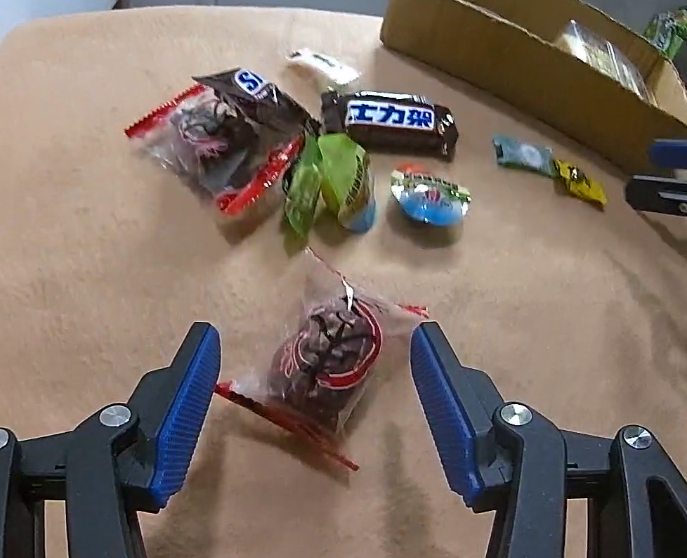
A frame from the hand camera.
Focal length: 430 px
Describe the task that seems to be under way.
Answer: A gripper seems to be about to pick up a clear, red-edged packet from the table.
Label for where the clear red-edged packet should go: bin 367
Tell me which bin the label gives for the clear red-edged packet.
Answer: The label says it should go in bin 367.
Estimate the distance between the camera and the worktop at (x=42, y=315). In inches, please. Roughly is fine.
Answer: About 6 inches
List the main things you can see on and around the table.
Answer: Wrapped snacks, small sachets, a cardboard box, gripper fingers
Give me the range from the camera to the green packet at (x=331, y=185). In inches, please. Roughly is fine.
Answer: About 7 inches
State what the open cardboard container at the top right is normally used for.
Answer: Holding or carrying items
